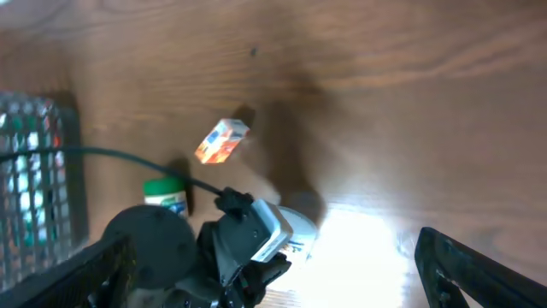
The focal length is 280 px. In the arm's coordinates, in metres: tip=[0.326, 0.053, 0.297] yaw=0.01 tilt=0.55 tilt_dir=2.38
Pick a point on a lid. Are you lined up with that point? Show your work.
Lid: pixel (167, 185)
Going straight down, the gripper lands at: (362, 167)
Offset right in the image ≈ -0.303 m
Offset up in the image ≈ -0.041 m
Image right, in the arm's axes = (cos(yaw), sin(yaw)) = (cos(0.01), sin(0.01)) = (1.000, 0.010)
Image up, in the arm's axes = (-sin(yaw), cos(yaw)) = (-0.010, 1.000)
Move = offset right * image right + offset up * image up = -0.303 * (1.000, 0.010) + (-0.041) * (-0.010, 1.000) = (-0.303, -0.044) m
New position = tip + move = (0.326, 0.053) + (-0.303, -0.044) = (0.023, 0.009) m
Distance to move = sqrt((-0.303)^2 + (-0.044)^2) = 0.306 m
Lined up (within 0.02 m)? 0.306 >= 0.02, so no
